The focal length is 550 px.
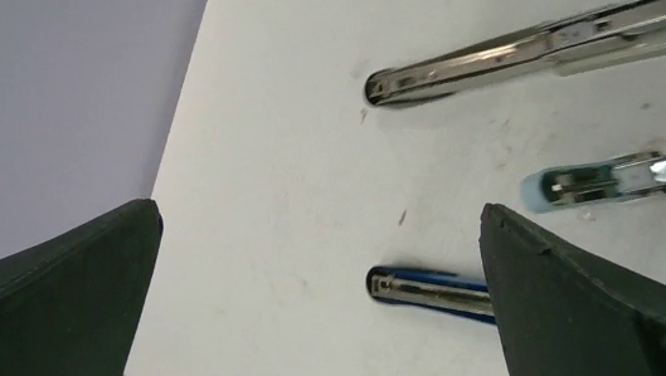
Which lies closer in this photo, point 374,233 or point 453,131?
point 453,131

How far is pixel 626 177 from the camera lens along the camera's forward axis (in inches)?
11.43

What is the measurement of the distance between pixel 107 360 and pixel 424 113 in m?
0.326

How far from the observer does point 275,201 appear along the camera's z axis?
20.78 inches

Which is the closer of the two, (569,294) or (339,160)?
(569,294)

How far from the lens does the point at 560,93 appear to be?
0.337 m

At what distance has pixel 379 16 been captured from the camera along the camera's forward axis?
439mm

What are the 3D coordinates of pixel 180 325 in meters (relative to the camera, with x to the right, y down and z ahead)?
(-0.176, 0.158, 0.642)

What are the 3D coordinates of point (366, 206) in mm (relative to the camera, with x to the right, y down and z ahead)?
(28, 15, 448)

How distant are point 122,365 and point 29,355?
0.042 meters

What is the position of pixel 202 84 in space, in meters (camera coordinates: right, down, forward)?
(-0.151, -0.119, 0.623)

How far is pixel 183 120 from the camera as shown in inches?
25.60

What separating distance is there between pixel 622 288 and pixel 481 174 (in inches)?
11.65

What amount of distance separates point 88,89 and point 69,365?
0.542 metres

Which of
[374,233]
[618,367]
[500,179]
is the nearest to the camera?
[618,367]

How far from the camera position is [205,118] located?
61.5 centimetres

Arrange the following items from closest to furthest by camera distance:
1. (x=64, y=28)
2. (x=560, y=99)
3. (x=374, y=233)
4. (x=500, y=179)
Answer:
(x=560, y=99) < (x=500, y=179) < (x=374, y=233) < (x=64, y=28)

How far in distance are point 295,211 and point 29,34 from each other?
30.9 centimetres

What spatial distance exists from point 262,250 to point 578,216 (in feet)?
1.005

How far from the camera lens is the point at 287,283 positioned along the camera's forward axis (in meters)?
0.514

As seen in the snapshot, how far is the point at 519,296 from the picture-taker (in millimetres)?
118

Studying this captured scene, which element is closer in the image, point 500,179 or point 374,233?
point 500,179

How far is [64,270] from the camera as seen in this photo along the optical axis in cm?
9.9
